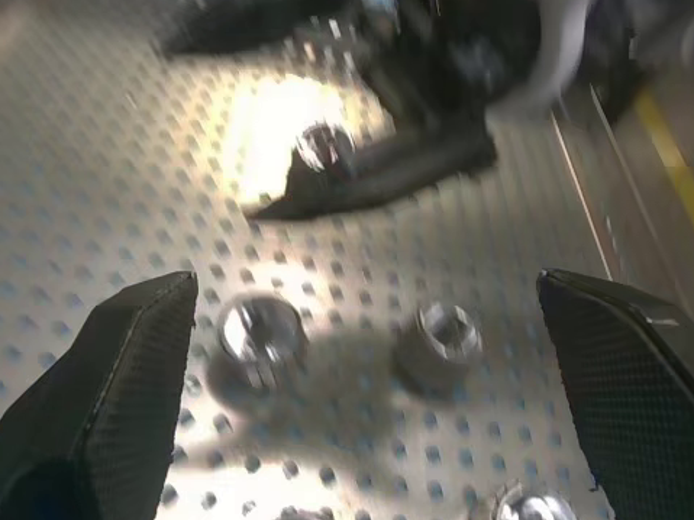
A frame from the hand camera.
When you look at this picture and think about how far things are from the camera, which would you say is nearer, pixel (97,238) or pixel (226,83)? pixel (97,238)
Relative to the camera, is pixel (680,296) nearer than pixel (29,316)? no
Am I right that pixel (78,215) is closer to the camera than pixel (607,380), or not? no
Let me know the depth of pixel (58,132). 0.32 metres
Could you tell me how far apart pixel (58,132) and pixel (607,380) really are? 0.33 metres
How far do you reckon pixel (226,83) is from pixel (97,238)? 0.16 metres
